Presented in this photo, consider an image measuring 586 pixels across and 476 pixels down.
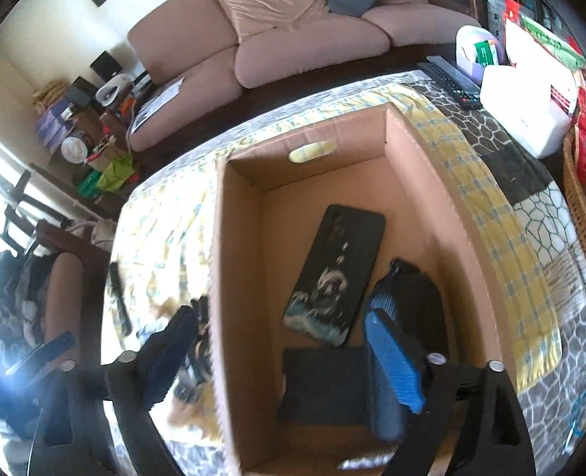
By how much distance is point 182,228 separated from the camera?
383 mm

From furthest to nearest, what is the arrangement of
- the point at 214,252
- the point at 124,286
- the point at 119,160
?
1. the point at 119,160
2. the point at 124,286
3. the point at 214,252

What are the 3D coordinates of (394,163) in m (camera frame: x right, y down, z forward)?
(0.135, -0.098, 0.282)

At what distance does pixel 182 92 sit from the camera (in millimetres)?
785

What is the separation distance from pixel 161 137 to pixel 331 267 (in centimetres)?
98.8

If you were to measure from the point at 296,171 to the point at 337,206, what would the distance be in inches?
3.15

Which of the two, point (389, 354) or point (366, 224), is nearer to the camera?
point (389, 354)

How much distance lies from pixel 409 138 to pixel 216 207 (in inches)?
8.66

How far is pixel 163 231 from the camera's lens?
402mm

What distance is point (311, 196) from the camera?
0.322 metres

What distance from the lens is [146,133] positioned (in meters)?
0.823

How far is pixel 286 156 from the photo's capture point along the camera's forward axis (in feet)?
0.960

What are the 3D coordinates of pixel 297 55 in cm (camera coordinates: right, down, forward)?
(2.6, -67.6, 68.6)

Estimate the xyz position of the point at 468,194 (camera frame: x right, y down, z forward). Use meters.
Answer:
(0.229, -0.058, 0.243)

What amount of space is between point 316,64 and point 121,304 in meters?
0.960

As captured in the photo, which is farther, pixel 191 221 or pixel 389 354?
pixel 191 221

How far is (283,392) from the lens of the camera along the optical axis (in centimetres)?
21.5

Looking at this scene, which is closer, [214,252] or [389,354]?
[389,354]

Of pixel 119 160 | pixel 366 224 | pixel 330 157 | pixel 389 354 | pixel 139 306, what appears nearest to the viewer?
pixel 389 354

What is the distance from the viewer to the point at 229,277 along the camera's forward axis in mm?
219

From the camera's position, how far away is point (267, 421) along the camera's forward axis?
0.182 meters

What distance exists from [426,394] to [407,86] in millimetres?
512

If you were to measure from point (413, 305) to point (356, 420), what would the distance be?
13.0cm
